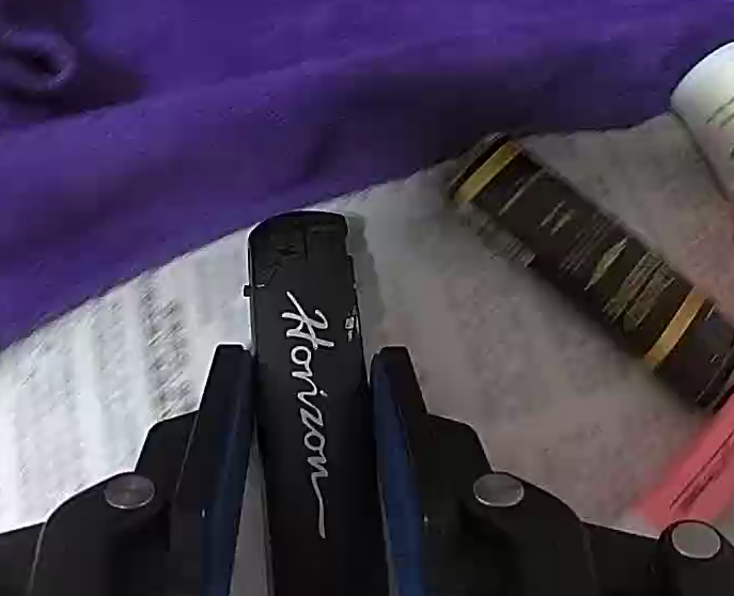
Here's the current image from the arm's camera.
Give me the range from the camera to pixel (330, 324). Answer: 12.1 cm
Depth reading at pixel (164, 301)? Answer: 13.6 cm
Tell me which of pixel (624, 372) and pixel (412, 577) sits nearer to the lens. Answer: pixel (412, 577)
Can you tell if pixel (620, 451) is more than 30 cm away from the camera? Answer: no
